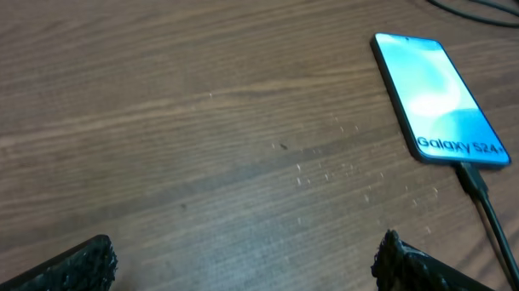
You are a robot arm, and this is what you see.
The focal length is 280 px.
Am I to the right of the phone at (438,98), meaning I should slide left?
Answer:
no
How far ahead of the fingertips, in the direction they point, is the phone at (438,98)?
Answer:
165 millimetres
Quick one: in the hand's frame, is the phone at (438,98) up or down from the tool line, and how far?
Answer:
11 millimetres up
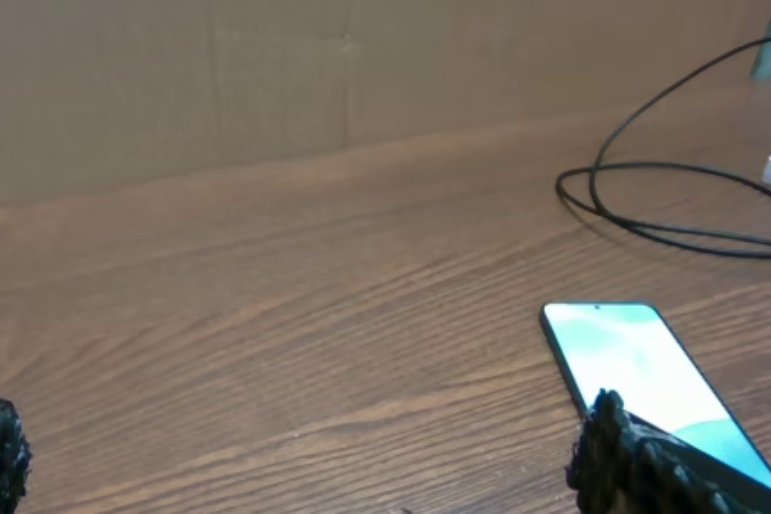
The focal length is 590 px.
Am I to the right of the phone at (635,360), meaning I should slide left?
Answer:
no
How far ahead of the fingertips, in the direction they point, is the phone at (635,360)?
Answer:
204 millimetres
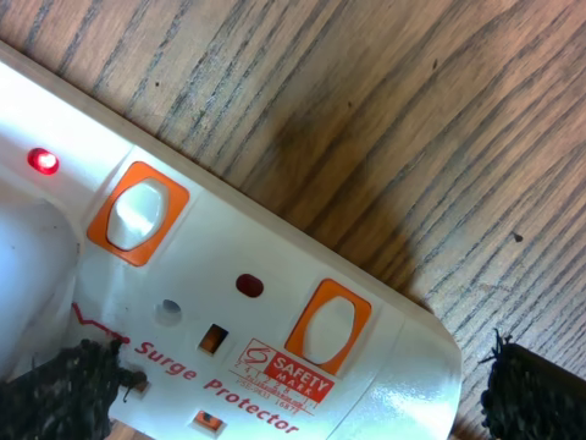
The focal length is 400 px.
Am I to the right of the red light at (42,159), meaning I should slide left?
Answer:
yes
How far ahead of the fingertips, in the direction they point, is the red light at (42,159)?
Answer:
15 millimetres
